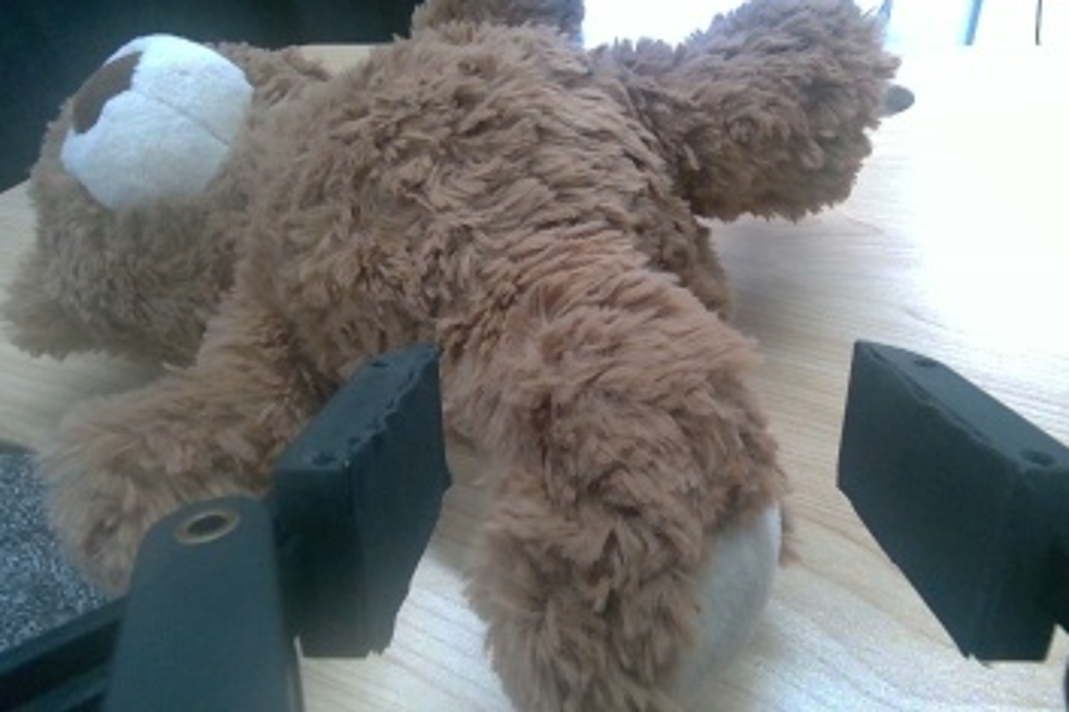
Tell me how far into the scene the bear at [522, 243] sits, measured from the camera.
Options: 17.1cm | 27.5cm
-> 17.1cm
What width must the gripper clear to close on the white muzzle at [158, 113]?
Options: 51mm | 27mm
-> 51mm
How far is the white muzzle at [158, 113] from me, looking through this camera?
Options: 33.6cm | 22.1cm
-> 22.1cm
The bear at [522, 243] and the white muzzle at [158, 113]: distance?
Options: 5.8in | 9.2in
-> 5.8in
